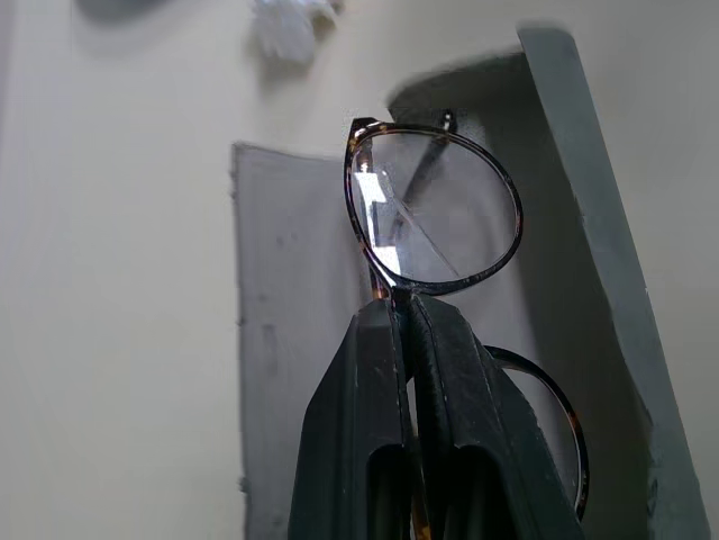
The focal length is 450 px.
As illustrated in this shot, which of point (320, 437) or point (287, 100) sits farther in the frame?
point (287, 100)

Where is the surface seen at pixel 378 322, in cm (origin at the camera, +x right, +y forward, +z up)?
(0.4, 8.2, -0.9)

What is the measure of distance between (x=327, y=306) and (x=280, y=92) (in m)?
0.10

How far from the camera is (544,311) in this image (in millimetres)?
122

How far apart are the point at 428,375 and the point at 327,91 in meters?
0.15

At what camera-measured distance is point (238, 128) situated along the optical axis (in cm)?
20.2

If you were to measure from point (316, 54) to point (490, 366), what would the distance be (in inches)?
6.57

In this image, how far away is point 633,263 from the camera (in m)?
0.11

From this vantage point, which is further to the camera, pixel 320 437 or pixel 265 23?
pixel 265 23

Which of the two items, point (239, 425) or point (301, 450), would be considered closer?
point (301, 450)

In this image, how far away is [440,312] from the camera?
0.09 meters

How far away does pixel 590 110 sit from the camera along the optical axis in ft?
0.38

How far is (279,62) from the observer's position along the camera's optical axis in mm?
201

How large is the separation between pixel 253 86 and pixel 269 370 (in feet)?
0.43

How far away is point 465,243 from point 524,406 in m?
0.07

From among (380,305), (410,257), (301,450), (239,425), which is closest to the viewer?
(301,450)

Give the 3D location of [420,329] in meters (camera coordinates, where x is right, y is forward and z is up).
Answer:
(0.011, 0.080, -0.011)

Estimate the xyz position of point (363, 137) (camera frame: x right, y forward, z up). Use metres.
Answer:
(0.001, 0.131, 0.039)

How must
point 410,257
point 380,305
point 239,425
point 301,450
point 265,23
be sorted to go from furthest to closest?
point 265,23 → point 239,425 → point 410,257 → point 380,305 → point 301,450

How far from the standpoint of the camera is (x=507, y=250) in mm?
124

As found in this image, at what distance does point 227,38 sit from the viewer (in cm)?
22.0

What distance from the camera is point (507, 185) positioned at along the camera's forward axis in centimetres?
12.7
